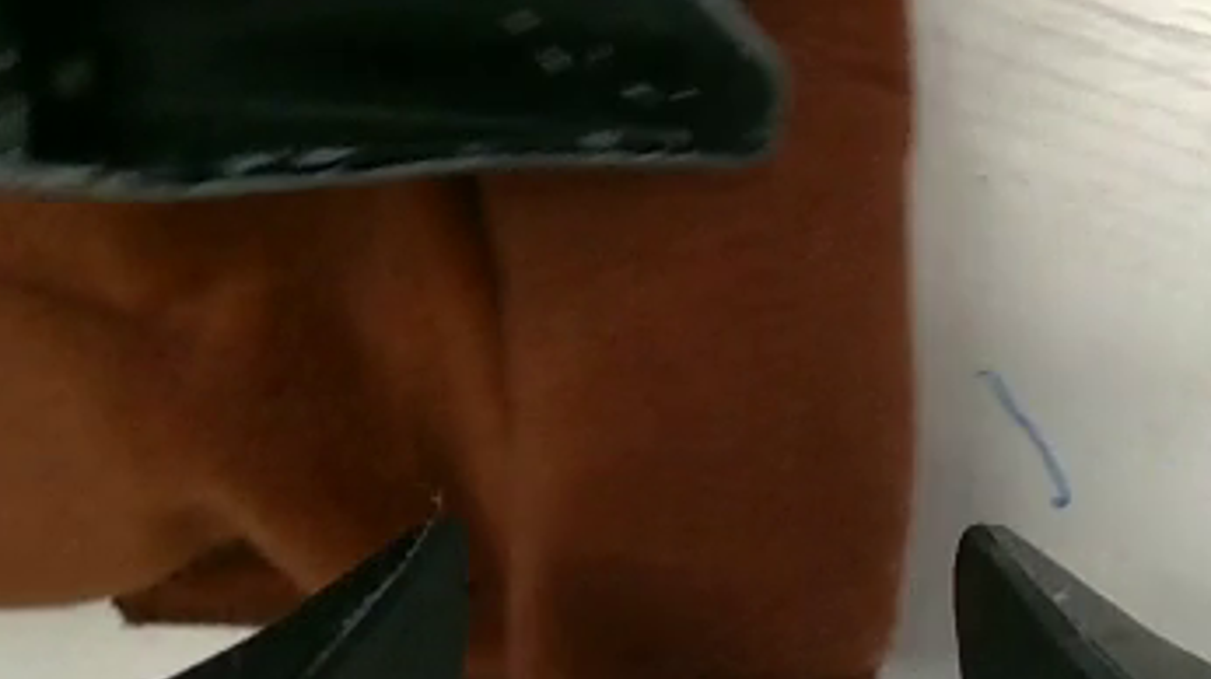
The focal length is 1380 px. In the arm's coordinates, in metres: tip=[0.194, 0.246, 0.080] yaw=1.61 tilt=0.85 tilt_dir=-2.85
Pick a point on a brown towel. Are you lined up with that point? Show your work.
Brown towel: at (169, 407)
Spot straight below the gripper: (774, 517)
Error right in the picture ≈ -0.095 m
Error up in the picture ≈ 0.012 m
Picture right, in the arm's axes = (cos(yaw), sin(yaw)) = (cos(1.61), sin(1.61)) = (-0.039, 0.999)
Picture up, in the arm's axes = (-sin(yaw), cos(yaw)) = (-0.999, -0.039)
Move = error right × picture right + error up × picture up = -0.095 × (-0.039, 0.999) + 0.012 × (-0.999, -0.039) = (-0.008, -0.095) m
Goal = tip + move = (0.194, 0.246) + (-0.008, -0.095) = (0.186, 0.151) m
Distance to move = √((-0.008)² + (-0.095)²) = 0.095 m
Lined up (within 0.02 m)? 0.095 ≥ 0.02, so no
